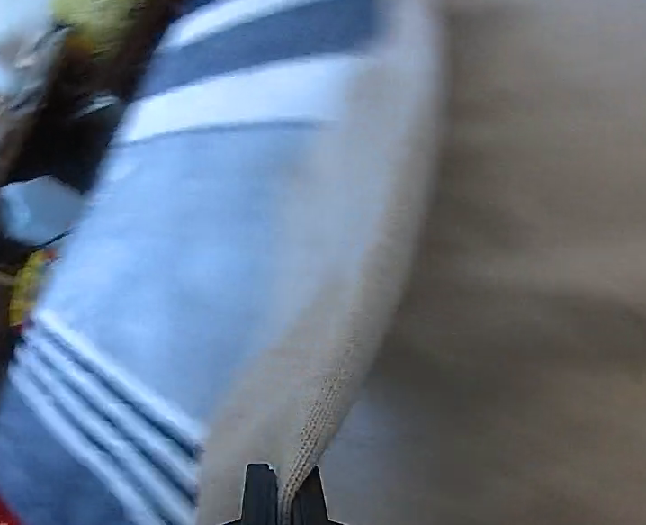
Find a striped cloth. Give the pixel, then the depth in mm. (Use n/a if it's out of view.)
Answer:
(148, 274), 477 millimeters
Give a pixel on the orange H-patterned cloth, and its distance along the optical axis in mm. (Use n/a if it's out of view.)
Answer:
n/a
